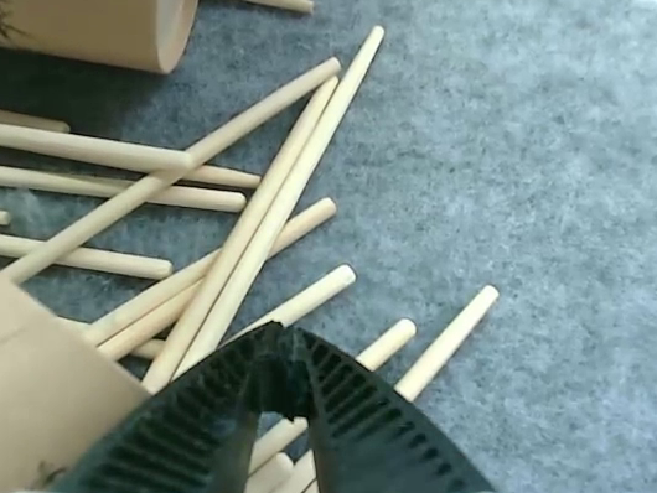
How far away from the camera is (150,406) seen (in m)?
0.096

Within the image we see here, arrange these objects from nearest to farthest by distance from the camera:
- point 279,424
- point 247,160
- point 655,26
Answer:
1. point 279,424
2. point 247,160
3. point 655,26

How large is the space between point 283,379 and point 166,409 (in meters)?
0.025

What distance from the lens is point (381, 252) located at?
16.0 cm

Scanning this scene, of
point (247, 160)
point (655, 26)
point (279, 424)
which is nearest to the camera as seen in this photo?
point (279, 424)

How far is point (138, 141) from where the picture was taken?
0.165 metres

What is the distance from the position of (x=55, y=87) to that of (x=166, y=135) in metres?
0.038

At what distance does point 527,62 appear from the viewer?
180 mm

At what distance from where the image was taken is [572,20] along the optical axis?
0.611ft

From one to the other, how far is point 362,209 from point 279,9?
0.074 metres

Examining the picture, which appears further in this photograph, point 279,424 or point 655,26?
point 655,26

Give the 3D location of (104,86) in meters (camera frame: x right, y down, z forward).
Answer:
(-0.069, -0.049, 0.170)

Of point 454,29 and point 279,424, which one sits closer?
point 279,424

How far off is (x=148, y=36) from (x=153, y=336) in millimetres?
76

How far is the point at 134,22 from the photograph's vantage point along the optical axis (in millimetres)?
136

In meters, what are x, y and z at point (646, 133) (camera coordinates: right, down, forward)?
(0.099, -0.035, 0.176)

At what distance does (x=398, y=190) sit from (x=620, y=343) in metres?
0.075

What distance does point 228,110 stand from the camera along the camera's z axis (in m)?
0.169

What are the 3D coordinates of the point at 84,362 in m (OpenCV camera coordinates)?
(-0.040, 0.019, 0.092)

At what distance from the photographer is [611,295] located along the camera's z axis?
0.161 m

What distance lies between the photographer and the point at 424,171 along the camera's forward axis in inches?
6.60

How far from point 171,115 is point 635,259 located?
14.3cm

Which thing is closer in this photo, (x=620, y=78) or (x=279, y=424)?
(x=279, y=424)
